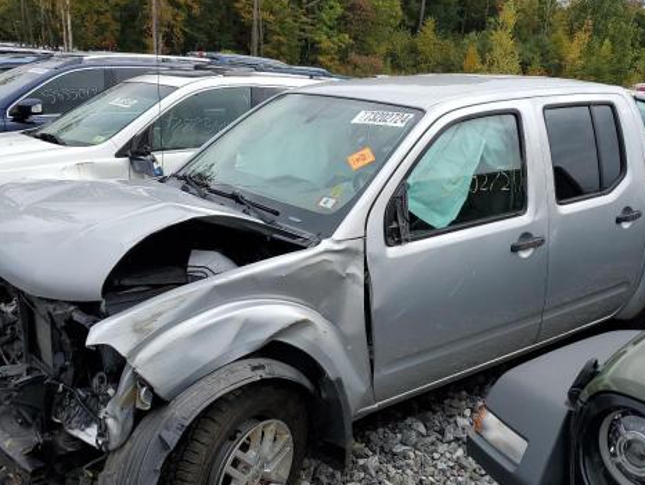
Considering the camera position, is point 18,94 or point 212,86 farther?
point 18,94

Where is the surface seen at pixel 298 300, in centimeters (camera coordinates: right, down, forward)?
(-10, 24, 281)

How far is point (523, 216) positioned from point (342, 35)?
4213 cm

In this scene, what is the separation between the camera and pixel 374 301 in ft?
9.86

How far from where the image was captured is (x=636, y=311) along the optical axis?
437 centimetres

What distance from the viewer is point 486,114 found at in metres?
3.49

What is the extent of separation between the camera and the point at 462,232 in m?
3.29

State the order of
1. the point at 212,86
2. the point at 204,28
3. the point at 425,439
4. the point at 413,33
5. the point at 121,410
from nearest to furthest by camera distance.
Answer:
1. the point at 121,410
2. the point at 425,439
3. the point at 212,86
4. the point at 204,28
5. the point at 413,33

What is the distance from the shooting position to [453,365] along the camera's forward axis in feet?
11.2

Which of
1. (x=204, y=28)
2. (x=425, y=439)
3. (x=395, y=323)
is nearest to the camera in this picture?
(x=395, y=323)

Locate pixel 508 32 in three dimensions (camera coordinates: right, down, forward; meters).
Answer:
(11.86, -13.34, 43.32)

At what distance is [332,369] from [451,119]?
1358 mm

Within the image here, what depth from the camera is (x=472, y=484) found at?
3325mm

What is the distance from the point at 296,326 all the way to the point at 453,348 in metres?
0.99

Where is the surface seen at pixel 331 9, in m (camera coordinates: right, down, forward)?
(0.59, -14.73, 43.58)

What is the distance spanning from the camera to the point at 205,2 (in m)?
40.3

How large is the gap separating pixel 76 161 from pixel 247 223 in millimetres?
3198

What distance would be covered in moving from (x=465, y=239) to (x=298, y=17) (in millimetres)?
41599

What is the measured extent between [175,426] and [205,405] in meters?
0.13

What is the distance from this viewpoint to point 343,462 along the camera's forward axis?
9.56 ft

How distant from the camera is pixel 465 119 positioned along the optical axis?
3394mm

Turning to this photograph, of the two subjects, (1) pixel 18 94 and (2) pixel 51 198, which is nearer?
(2) pixel 51 198

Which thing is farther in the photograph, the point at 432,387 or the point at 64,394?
the point at 432,387
